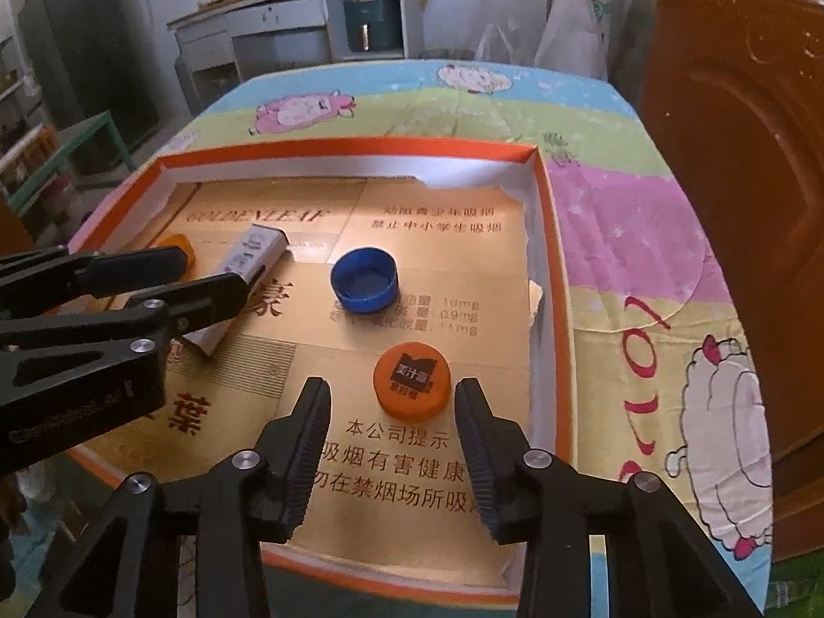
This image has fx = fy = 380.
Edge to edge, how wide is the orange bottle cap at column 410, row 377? 0.029 m
